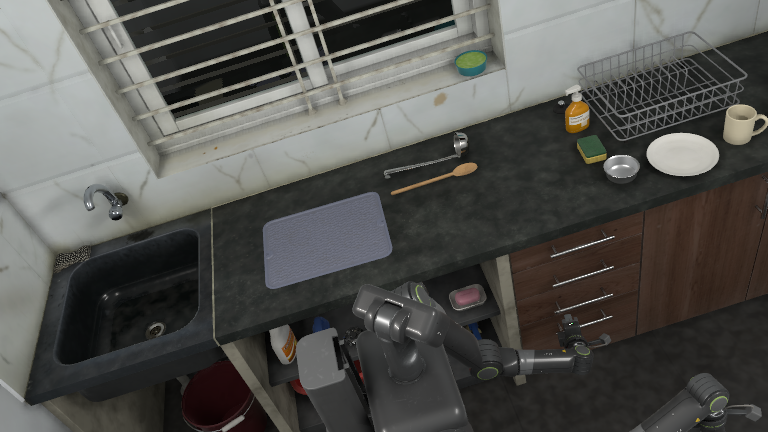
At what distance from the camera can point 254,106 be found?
7.444ft

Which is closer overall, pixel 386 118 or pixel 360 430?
pixel 360 430

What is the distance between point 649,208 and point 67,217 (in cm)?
188.7

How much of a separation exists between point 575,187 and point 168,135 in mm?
1375

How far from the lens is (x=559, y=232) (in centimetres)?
191.0

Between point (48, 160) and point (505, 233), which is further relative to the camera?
point (48, 160)

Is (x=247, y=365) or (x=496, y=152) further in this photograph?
(x=496, y=152)

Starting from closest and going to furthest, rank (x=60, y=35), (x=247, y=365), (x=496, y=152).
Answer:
(x=60, y=35) < (x=247, y=365) < (x=496, y=152)

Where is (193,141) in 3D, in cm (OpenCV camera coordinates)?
(-66.7, -26.1, 228.9)

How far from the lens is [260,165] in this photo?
7.410ft

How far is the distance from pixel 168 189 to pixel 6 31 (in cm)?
68.0

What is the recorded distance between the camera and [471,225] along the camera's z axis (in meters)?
1.99

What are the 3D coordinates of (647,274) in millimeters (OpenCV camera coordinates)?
(887, 197, 2203)

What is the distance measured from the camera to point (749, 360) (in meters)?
2.35

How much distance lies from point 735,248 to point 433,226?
3.463 ft

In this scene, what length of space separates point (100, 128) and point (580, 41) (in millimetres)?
1585

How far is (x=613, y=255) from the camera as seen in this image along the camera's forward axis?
209.8cm

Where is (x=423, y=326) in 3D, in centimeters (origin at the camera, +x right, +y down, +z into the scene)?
(7.5, 20.9, 123.7)

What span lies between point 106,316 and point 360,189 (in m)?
1.02

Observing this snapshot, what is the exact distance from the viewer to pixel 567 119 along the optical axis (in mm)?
2149

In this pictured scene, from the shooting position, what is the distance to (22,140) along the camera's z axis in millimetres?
2013

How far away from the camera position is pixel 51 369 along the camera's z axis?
1.96 meters

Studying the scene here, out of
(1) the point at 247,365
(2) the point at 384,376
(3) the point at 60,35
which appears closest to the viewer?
(2) the point at 384,376
